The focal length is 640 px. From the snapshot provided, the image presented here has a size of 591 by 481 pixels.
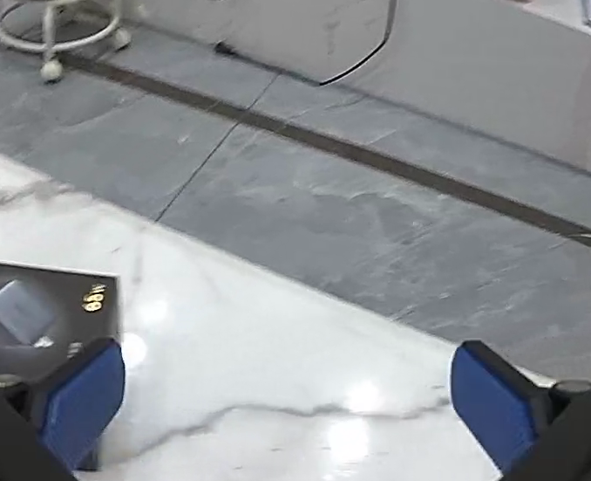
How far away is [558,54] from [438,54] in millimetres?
223

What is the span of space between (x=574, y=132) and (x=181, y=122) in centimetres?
73.3

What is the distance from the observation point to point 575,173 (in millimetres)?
1206

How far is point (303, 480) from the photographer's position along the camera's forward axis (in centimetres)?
29.8

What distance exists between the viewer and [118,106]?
3.695ft

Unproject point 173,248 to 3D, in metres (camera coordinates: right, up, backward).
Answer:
(-0.072, -0.005, -0.383)

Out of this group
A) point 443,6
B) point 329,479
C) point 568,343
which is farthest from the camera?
point 443,6

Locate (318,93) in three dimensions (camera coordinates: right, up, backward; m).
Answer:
(0.044, 0.282, -1.250)

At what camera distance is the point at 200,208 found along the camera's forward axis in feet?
3.183

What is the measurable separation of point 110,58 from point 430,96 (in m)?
0.634

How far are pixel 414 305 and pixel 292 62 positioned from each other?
59.1 centimetres

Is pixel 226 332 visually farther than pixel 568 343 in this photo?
No

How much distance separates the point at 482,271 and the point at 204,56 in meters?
0.702

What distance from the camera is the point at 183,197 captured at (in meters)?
0.981

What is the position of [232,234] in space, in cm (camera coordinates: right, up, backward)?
(-9.1, 0.9, -94.5)

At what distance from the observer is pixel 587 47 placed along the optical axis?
1062 mm

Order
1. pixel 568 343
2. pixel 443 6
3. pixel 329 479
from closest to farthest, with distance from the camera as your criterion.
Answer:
pixel 329 479, pixel 568 343, pixel 443 6

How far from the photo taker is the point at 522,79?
1139 millimetres

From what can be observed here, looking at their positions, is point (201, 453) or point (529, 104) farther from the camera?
point (529, 104)

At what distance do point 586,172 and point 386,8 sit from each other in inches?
19.99

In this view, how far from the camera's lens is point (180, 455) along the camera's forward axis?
29.8 centimetres

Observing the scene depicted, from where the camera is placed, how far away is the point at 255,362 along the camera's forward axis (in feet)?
1.107

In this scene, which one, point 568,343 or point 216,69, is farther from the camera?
point 216,69
